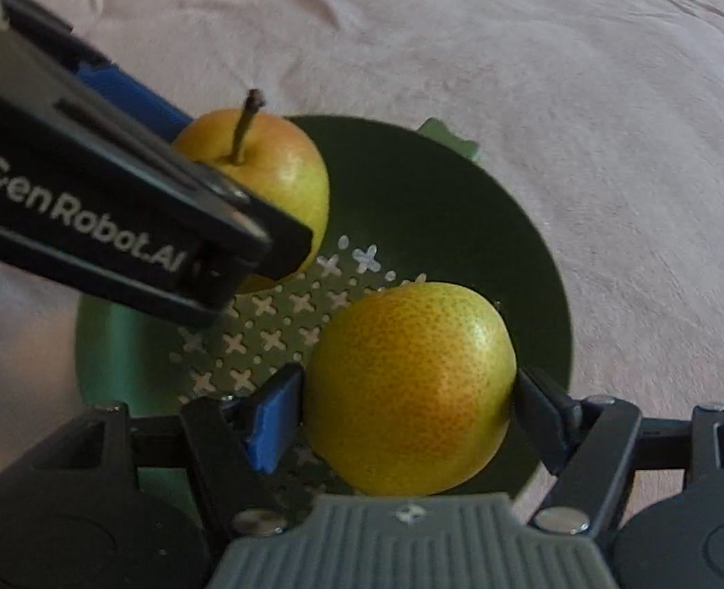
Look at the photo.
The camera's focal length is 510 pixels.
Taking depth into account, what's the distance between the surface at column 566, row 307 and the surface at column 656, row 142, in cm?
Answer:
About 29.5 cm, straight-line.
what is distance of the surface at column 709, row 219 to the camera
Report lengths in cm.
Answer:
About 34.8 cm.
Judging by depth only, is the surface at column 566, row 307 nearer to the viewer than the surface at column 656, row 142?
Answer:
yep
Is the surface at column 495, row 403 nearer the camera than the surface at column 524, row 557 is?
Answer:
nope
